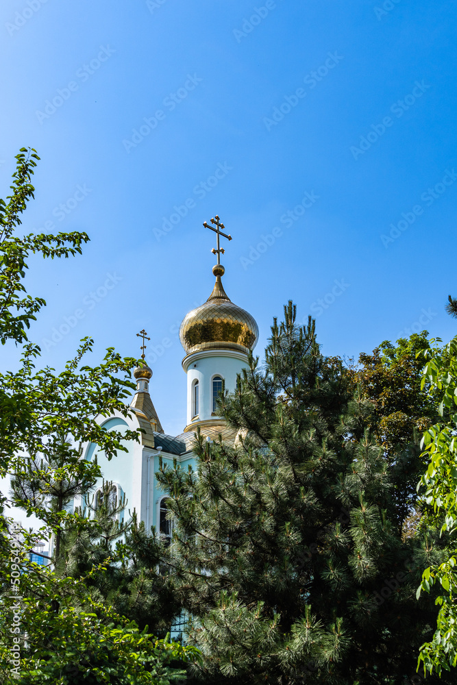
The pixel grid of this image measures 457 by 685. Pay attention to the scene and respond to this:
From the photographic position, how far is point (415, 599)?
269 inches

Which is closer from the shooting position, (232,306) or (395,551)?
(395,551)

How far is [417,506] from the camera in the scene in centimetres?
779

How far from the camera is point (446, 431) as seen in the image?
14.2ft

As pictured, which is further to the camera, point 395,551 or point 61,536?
point 61,536

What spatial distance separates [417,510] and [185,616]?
11.5 feet

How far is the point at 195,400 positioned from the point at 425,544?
46.7ft

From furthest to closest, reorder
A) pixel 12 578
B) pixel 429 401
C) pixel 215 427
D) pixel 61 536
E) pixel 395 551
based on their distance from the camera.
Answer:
pixel 215 427 > pixel 429 401 > pixel 61 536 > pixel 395 551 > pixel 12 578

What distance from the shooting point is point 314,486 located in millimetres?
7855

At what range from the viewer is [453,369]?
4477 mm

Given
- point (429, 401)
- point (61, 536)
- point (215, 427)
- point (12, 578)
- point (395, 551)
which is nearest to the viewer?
point (12, 578)

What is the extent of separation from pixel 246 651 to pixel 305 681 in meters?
0.72

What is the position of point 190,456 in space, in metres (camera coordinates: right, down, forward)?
(-1.10, 3.32, 17.53)

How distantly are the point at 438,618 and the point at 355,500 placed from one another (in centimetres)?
280

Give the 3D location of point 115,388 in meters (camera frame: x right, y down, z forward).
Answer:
(-0.91, 0.37, 4.82)

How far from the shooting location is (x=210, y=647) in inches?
266

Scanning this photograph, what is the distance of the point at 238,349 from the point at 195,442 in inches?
470

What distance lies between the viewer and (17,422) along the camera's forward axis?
408 cm

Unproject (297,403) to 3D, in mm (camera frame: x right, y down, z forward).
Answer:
(1028, 911, 8938)

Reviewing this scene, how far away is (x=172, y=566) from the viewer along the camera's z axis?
8.24 metres

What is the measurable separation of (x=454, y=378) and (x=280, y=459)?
4049 millimetres

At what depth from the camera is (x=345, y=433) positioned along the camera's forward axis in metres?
8.44

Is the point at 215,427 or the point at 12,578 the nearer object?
the point at 12,578
